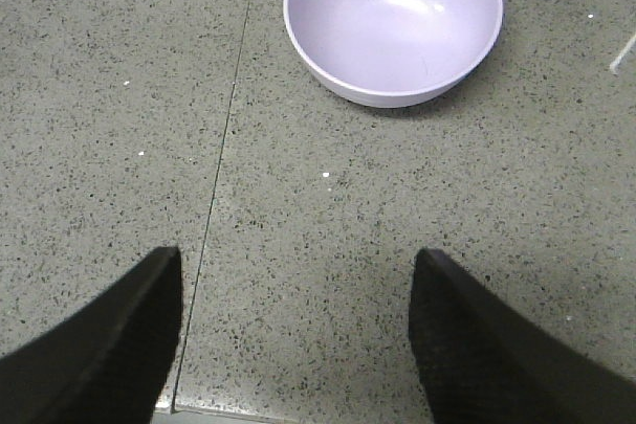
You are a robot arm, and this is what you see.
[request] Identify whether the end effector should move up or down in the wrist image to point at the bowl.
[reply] Up
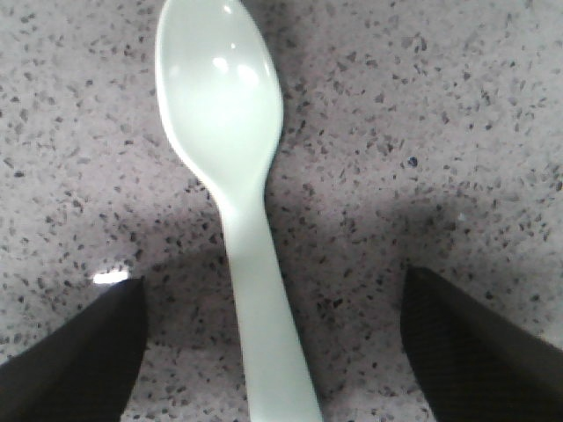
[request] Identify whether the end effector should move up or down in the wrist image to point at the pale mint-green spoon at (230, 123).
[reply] Up
